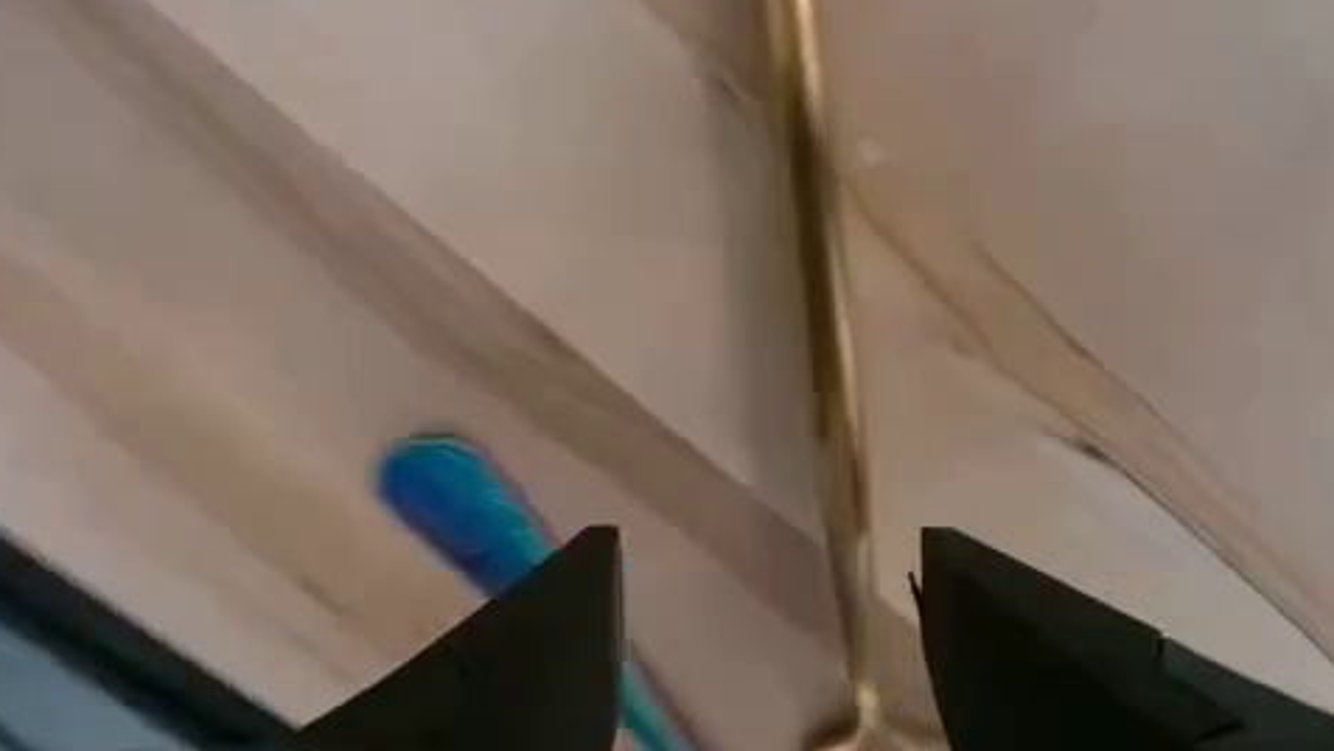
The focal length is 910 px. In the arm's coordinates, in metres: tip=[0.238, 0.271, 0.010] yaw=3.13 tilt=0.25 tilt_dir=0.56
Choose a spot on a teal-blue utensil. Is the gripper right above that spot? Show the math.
Teal-blue utensil: at (458, 500)
Going straight down, the gripper lands at: (799, 484)
Offset right in the image: about -0.048 m
Offset up in the image: about -0.007 m
Image right, in the arm's axes = (cos(yaw), sin(yaw)) = (cos(3.13), sin(3.13)) = (-1.000, 0.012)
Image up, in the arm's axes = (-sin(yaw), cos(yaw)) = (-0.012, -1.000)
Move = offset right * image right + offset up * image up = -0.048 * (-1.000, 0.012) + (-0.007) * (-0.012, -1.000) = (0.048, 0.006) m
Goal = tip + move = (0.238, 0.271) + (0.048, 0.006) = (0.286, 0.277) m
Distance to move = sqrt(0.048^2 + 0.006^2) = 0.048 m
Lined up (within 0.02 m)? 0.048 >= 0.02, so no
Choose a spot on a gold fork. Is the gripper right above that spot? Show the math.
Gold fork: at (833, 463)
Going straight down, the gripper lands at: (799, 484)
Offset right in the image: about 0.005 m
Offset up in the image: about 0.004 m
Image right, in the arm's axes = (cos(yaw), sin(yaw)) = (cos(3.13), sin(3.13)) = (-1.000, 0.012)
Image up, in the arm's axes = (-sin(yaw), cos(yaw)) = (-0.012, -1.000)
Move = offset right * image right + offset up * image up = 0.005 * (-1.000, 0.012) + 0.004 * (-0.012, -1.000) = (-0.005, -0.004) m
Goal = tip + move = (0.238, 0.271) + (-0.005, -0.004) = (0.233, 0.267) m
Distance to move = sqrt((-0.005)^2 + (-0.004)^2) = 0.006 m
Lined up (within 0.02 m)? 0.006 < 0.02, so yes
